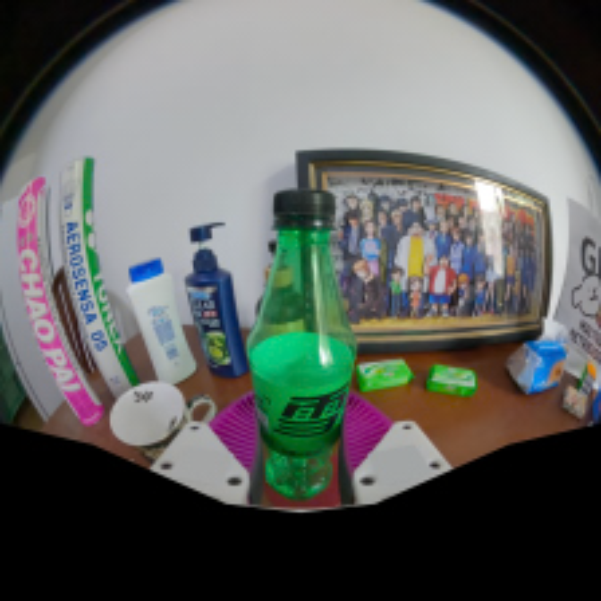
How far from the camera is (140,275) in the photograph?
27.8 centimetres

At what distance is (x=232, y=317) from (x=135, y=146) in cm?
55.1

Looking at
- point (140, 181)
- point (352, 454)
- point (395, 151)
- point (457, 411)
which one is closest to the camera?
point (352, 454)

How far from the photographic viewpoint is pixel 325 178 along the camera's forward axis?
13.82 inches

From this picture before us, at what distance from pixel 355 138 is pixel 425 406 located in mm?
468

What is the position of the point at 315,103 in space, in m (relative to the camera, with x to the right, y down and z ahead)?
(0.028, -0.384, 0.335)

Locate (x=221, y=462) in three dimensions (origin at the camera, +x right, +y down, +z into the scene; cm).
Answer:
(-3.1, 6.3, 7.0)

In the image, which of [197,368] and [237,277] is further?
[237,277]

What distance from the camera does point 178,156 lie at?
40.1 cm

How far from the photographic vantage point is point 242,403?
0.399 feet

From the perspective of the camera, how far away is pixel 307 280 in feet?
0.302

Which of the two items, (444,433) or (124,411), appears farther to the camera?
(444,433)

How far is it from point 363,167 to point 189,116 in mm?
412

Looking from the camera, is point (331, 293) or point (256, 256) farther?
point (256, 256)

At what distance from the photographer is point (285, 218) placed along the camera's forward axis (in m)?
0.091

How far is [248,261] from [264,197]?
13.5 cm

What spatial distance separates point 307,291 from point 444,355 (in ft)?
1.300

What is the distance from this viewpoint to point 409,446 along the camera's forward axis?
7.7cm

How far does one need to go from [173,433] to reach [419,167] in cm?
48.8

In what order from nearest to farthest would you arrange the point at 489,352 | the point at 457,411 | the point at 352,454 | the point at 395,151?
the point at 352,454
the point at 457,411
the point at 395,151
the point at 489,352

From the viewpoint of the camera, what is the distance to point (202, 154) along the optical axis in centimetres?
39.7

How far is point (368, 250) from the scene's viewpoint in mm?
371

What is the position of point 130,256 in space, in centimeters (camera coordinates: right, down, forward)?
(-46.7, -11.9, 50.7)
